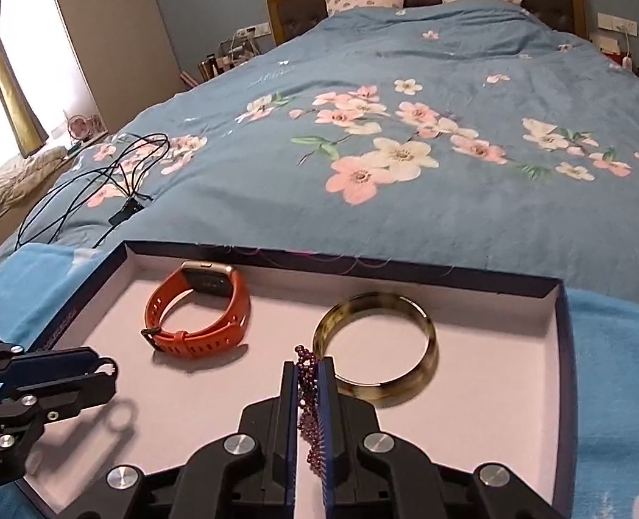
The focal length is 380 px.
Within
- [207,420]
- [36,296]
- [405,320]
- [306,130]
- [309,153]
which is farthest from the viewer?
[306,130]

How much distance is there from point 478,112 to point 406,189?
366 millimetres

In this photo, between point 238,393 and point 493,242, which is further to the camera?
point 493,242

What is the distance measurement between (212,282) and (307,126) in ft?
1.222

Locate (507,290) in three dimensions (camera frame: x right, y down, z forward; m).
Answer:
(0.094, 0.014, 0.169)

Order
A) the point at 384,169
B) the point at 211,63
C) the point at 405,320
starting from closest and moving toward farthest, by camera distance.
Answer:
the point at 405,320
the point at 384,169
the point at 211,63

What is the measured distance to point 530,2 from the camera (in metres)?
1.276

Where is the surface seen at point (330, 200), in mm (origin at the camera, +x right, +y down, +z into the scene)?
(12, -66, 412)

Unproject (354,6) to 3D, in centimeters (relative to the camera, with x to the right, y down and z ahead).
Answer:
(19.0, -130.2, 159.9)

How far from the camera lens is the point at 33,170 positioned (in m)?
1.641

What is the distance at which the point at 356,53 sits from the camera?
1.001m

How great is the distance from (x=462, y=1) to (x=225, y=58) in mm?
1498

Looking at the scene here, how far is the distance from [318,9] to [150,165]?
1.591m

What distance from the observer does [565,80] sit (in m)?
0.755

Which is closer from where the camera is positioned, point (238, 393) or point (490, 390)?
point (490, 390)

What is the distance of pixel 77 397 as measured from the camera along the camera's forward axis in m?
0.142

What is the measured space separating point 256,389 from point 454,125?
1.861 ft

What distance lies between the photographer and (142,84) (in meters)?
2.229

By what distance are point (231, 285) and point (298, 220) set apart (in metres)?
0.200

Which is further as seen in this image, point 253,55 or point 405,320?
point 253,55

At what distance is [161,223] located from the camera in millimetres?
468

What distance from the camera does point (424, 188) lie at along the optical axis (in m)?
0.399

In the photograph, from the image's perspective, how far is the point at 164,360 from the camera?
8.02 inches
